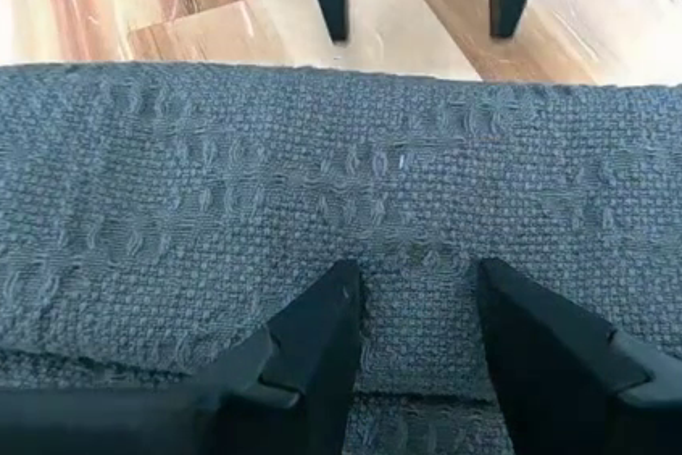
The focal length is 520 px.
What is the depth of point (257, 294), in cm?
10.8
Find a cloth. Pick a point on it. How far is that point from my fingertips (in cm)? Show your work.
Where the fingertips would meet: at (425, 291), depth ≈ 11.0 cm
Cloth: at (108, 205), depth ≈ 11.5 cm
Ahead = object depth − fingertip depth = 11.5 − 11.0 = 0.5 cm
Right of the fingertips ≈ -7.0 cm
Down from the fingertips ≈ -1.8 cm
Distance = √(ahead² + right² + down²) = √(0.5² + (-7.0)² + (-1.8)²) = 7.2 cm
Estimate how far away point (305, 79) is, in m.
0.131
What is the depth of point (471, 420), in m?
0.102
